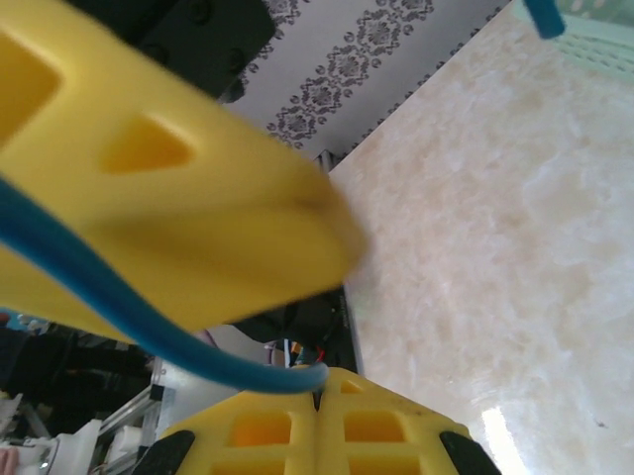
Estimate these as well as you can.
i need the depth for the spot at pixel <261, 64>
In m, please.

0.55m

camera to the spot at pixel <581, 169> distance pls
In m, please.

0.31m

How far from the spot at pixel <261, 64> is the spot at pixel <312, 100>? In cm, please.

9cm

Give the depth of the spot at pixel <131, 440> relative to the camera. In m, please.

0.71m

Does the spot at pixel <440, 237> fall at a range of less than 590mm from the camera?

yes

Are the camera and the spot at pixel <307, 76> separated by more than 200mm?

yes

